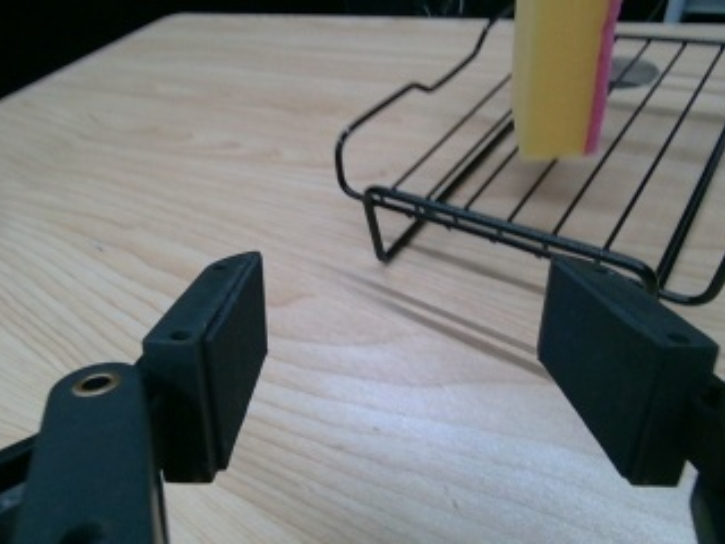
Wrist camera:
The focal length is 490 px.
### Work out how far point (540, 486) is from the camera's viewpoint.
14.9cm

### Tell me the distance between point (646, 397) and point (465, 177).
20.9cm

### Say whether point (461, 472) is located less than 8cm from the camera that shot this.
no

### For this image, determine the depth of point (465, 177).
26.8cm

